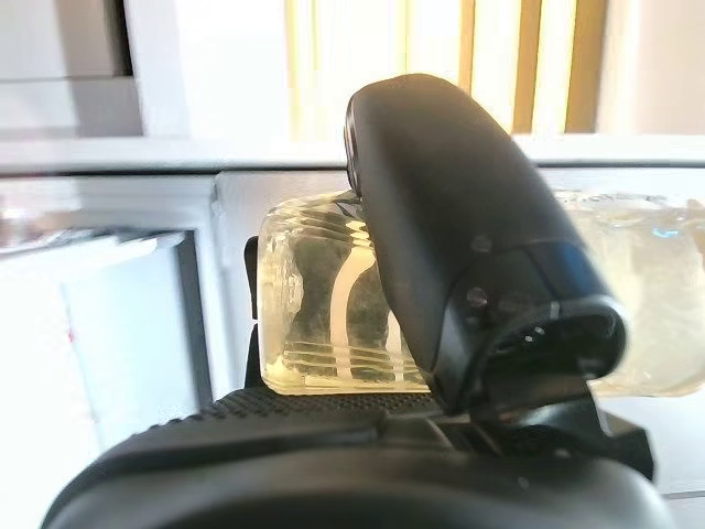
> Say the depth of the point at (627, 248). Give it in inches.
approximately 3.2 in
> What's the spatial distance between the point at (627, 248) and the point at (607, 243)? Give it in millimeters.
approximately 5 mm
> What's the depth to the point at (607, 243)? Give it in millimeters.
approximately 82 mm
